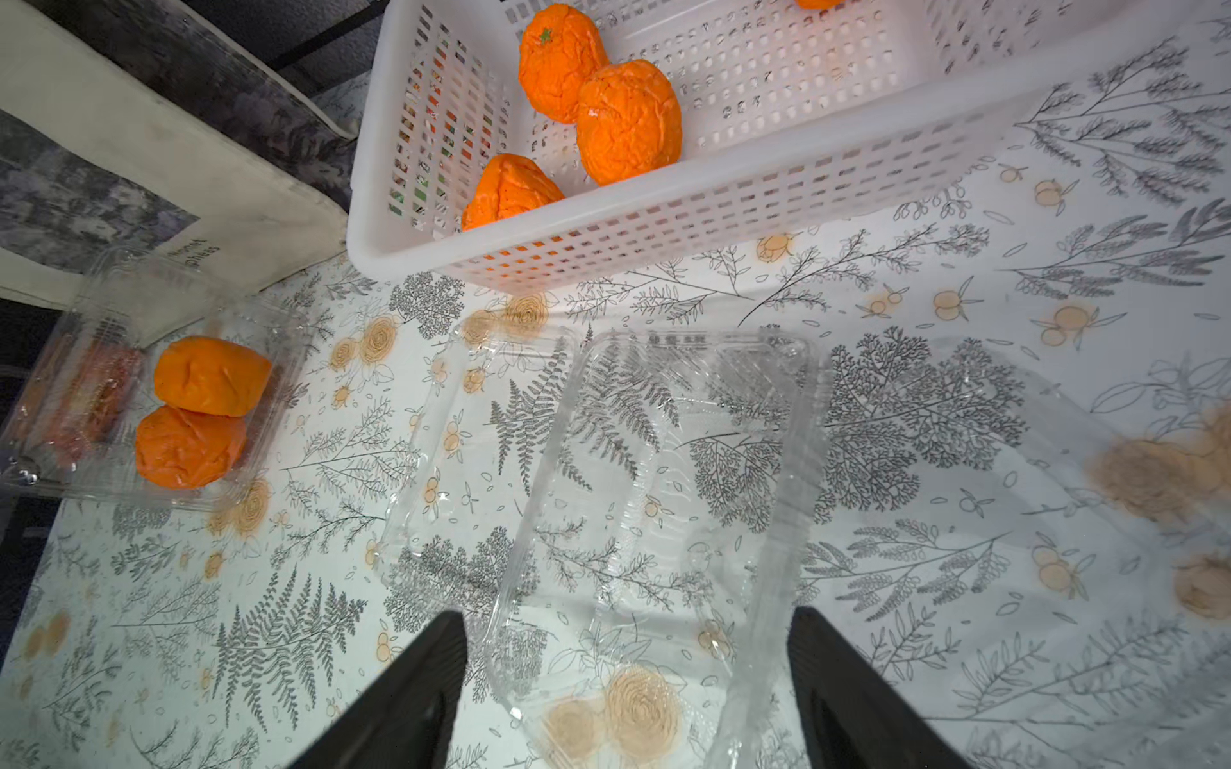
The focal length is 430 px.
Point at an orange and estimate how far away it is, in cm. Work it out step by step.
Pixel: (630, 134)
Edges: (577, 134), (678, 105)
Size in the image = √((678 − 577)² + (134 − 105)²) = 105 px
Physical size ≈ 6.2 cm
Distance = focal length × physical size / size in the image = 430 × 6.2 / 105 = 25.4 cm
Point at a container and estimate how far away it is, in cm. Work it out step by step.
Pixel: (647, 586)
Edges: (523, 517), (796, 577)
Size in the image = √((796 − 523)² + (577 − 517)²) = 280 px
Physical size ≈ 15.8 cm
Distance = focal length × physical size / size in the image = 430 × 15.8 / 280 = 24.3 cm
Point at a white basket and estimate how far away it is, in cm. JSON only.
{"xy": [776, 68], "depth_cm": 28.7}
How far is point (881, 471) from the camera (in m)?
0.21
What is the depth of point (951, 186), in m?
0.23
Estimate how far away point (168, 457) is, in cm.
33.6
